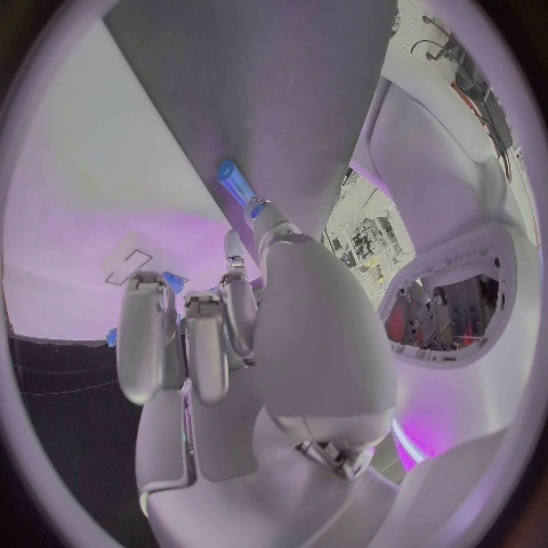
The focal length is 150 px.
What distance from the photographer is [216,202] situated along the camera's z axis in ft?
0.390

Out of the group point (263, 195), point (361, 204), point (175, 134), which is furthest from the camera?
point (361, 204)

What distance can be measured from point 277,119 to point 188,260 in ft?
0.477

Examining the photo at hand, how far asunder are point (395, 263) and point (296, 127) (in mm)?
3087

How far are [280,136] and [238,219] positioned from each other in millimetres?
79

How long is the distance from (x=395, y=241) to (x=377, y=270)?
56.6 cm

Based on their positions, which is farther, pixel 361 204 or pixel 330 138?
pixel 361 204

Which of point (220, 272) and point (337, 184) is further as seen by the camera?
point (220, 272)

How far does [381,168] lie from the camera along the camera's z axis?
0.594ft

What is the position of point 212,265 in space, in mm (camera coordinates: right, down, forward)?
(-76, -8, 201)

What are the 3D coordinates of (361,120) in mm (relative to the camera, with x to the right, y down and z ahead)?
(84, -111, 98)

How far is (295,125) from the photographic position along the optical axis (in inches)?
3.50

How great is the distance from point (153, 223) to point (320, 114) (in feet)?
0.467

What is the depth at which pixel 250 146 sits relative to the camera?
9.1 centimetres

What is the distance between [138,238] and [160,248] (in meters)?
0.027

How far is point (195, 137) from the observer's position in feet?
0.227

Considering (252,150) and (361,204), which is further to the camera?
(361,204)

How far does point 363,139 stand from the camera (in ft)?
0.650

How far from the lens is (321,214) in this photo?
0.740 feet

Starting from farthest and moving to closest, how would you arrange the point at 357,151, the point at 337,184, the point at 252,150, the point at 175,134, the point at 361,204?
the point at 361,204
the point at 357,151
the point at 337,184
the point at 252,150
the point at 175,134

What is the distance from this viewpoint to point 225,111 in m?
0.065

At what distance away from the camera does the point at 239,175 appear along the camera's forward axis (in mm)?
100

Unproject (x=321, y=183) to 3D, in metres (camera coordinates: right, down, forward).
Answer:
(0.060, -0.082, 0.159)
